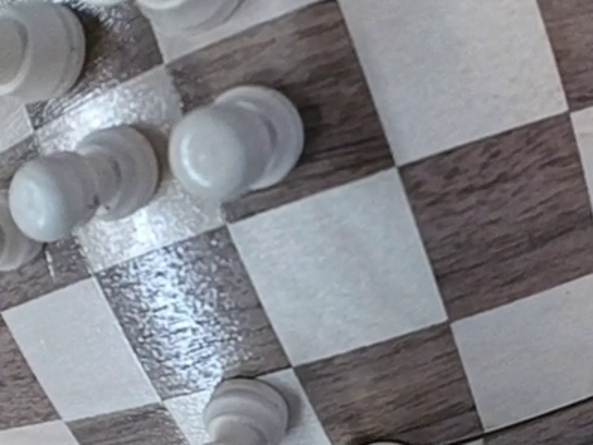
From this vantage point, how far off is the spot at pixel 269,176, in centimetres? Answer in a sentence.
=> The spot at pixel 269,176 is at a depth of 8 centimetres.
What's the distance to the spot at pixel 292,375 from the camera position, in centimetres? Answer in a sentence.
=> The camera sees the spot at pixel 292,375 at a depth of 9 centimetres.
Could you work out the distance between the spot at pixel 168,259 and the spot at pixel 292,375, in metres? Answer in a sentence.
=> The straight-line distance between the spot at pixel 168,259 and the spot at pixel 292,375 is 0.03 metres.
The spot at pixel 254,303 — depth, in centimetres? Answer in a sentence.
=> Relative to the camera, the spot at pixel 254,303 sits at a depth of 9 centimetres.
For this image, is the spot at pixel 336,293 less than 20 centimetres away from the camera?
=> yes
